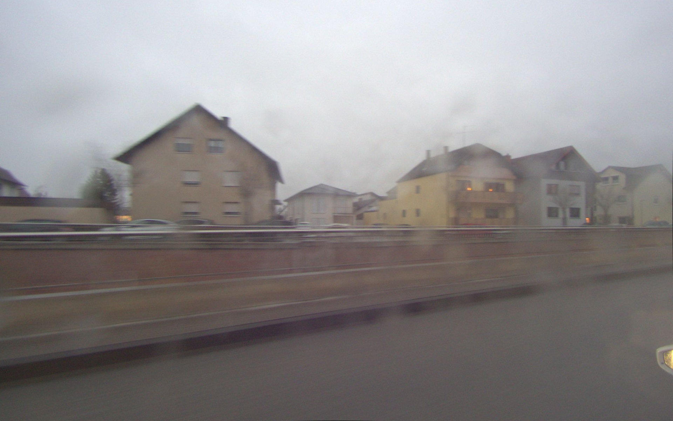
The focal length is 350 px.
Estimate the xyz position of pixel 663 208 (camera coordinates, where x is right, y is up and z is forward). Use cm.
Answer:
(4732, 63, 5031)

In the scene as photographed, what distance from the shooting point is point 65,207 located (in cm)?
2120

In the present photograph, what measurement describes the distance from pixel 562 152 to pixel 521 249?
138 ft

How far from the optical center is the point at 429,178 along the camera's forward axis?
134 feet

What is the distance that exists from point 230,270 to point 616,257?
532 inches

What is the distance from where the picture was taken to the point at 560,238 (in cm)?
913

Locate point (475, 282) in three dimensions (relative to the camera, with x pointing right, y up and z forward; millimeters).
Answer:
(2707, -1325, 6870)

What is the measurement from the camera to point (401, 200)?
46969mm

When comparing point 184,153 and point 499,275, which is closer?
point 499,275

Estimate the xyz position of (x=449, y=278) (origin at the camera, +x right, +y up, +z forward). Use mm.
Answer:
(2141, -1214, 6692)

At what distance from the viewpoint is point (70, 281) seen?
13.2 m

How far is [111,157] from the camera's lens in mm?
15354

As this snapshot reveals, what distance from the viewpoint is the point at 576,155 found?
143 feet

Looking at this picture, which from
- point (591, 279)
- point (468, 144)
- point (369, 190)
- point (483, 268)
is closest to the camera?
point (483, 268)

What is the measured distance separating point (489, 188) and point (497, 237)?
32398 mm

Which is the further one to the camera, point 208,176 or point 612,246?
point 208,176

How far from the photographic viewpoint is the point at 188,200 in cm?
3070

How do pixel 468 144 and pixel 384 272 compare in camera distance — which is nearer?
pixel 384 272

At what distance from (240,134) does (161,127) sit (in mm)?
6863

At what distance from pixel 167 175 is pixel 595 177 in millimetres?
57593

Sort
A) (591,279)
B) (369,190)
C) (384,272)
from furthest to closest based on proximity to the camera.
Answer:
1. (369,190)
2. (591,279)
3. (384,272)

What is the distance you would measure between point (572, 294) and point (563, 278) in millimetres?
1055

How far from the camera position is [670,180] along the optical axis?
51.0m
